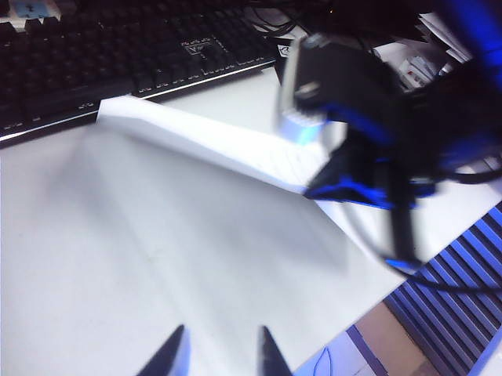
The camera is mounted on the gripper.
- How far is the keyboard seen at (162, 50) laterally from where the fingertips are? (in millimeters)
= left: 113
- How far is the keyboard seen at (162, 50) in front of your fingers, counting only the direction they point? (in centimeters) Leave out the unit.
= 40.8
